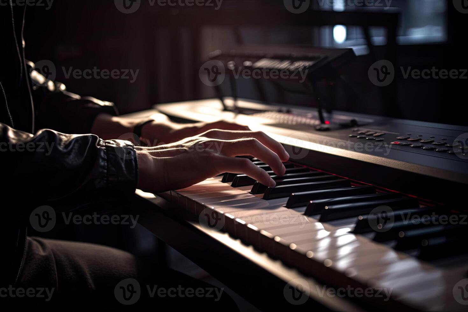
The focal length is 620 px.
[request] What is the length of the black key at (364, 209) at its widest or tallest, whichever is longer?
A: 8 centimeters B: 6 centimeters
[reply] A: 8 centimeters
[request] For my lab report, what is the width of the black key at (364, 209) in centimetres?
[reply] 1 centimeter.
